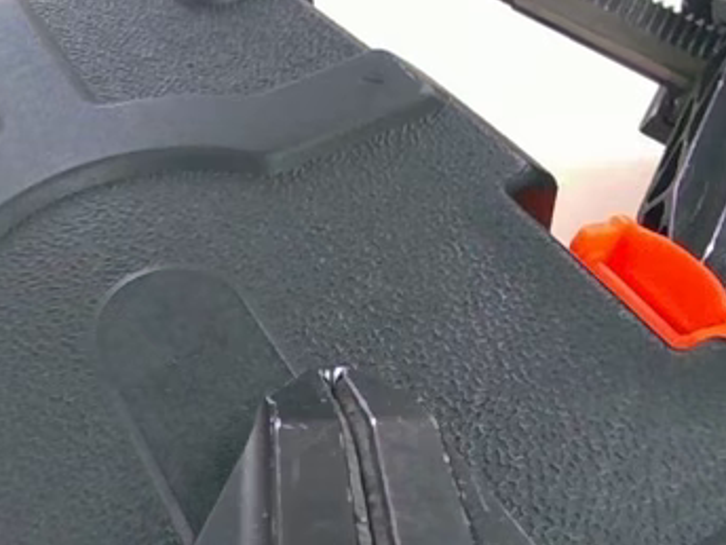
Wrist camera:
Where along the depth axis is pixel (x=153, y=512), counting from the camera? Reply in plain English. That's 94mm.
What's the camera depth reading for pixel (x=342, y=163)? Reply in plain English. I'd estimate 140mm.
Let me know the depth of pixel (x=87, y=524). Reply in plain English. Roughly 93mm from the viewpoint.
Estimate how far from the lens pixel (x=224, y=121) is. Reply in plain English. Around 142mm.
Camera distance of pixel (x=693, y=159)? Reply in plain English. 144mm, roughly.
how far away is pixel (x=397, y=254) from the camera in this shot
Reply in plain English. That's 128mm.
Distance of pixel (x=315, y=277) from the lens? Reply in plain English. Maybe 123mm.
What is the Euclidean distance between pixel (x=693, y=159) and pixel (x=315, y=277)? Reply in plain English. I'd say 67mm.
